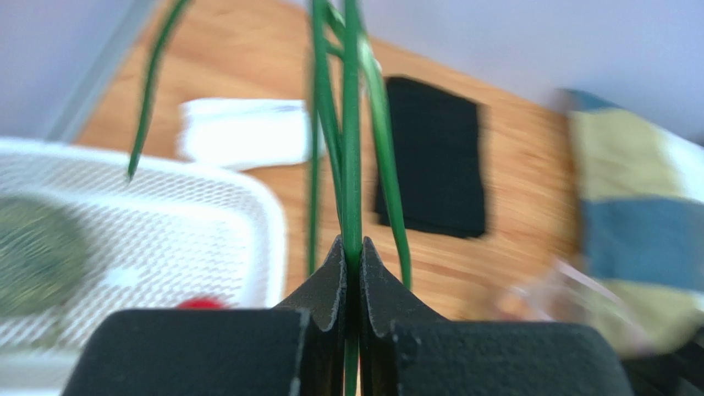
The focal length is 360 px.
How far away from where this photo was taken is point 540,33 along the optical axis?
2.129 ft

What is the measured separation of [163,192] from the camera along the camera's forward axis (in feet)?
1.510

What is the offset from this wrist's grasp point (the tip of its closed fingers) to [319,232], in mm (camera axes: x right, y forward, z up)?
(-54, 384, -28)

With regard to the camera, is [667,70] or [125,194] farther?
[667,70]

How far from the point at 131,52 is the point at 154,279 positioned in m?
0.359

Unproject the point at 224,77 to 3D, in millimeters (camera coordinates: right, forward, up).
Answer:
(-218, 583, 204)

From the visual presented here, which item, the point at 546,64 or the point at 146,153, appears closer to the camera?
the point at 146,153

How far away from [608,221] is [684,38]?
340mm

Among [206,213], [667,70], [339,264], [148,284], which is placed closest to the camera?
[339,264]

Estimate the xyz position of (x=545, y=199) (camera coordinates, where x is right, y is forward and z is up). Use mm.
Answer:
(377, 710, 3)

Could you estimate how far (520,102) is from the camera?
79.7 centimetres

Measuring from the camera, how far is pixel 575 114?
0.736m

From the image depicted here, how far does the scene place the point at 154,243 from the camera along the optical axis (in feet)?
1.491

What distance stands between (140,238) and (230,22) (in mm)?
408

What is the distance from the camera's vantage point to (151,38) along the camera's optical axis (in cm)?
56.7

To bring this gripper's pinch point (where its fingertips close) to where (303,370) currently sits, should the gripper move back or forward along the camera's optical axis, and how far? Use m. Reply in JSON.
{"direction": "back", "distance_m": 0.114}

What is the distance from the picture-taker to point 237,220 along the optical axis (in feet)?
1.625

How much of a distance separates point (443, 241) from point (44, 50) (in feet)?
2.042

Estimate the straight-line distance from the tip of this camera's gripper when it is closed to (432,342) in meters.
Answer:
0.118

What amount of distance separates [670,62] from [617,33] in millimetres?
133

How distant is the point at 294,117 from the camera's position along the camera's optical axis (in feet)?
1.744

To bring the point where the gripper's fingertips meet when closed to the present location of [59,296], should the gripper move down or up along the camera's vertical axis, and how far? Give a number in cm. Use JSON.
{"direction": "down", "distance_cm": 7.2}

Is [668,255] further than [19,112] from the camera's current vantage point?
Yes

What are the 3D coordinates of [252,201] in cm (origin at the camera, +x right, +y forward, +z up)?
(-13.1, 45.0, 0.1)

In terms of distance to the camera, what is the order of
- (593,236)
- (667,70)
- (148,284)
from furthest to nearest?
(667,70) → (593,236) → (148,284)

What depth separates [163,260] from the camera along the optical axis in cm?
45.0

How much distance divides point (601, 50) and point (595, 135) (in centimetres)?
15.8
